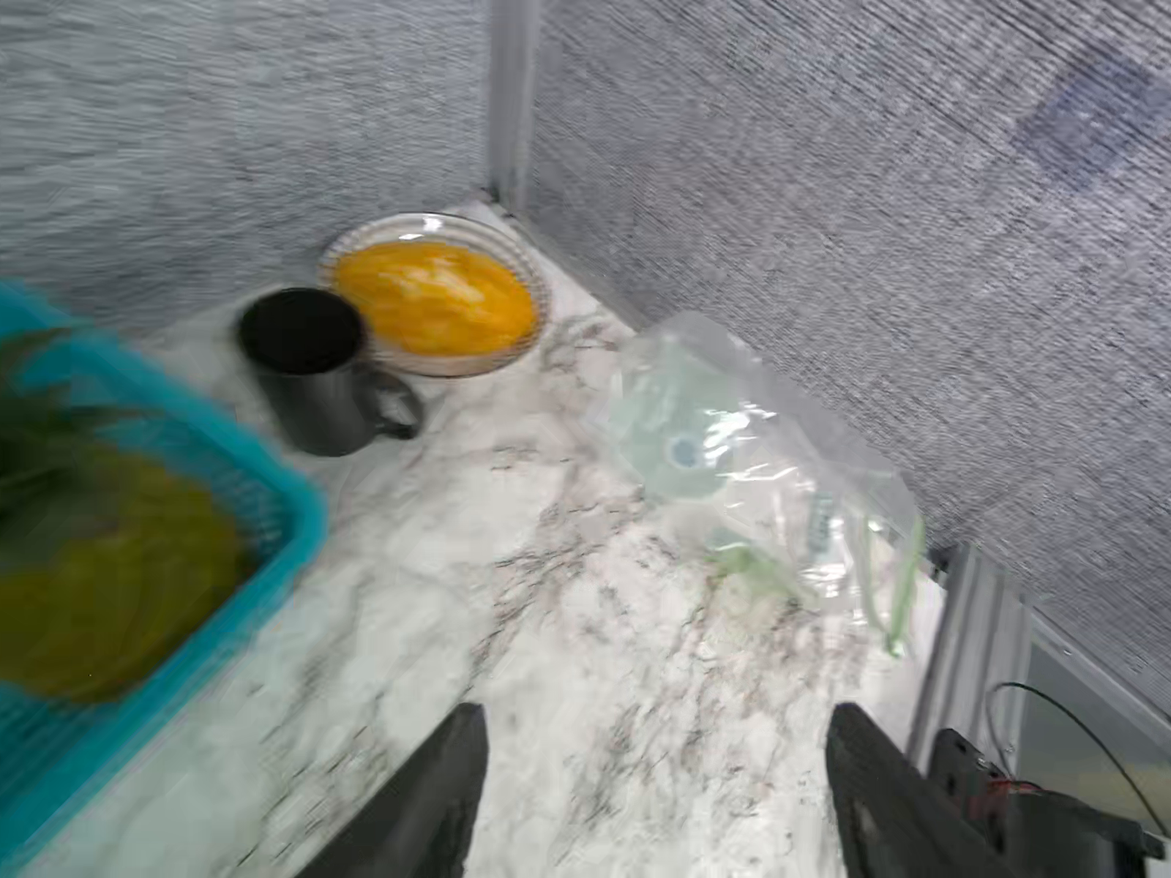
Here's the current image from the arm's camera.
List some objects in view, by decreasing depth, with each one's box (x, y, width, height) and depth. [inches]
1. yellow food item: [333, 241, 203, 115]; 16.7 in
2. black mug: [236, 288, 188, 169]; 14.1 in

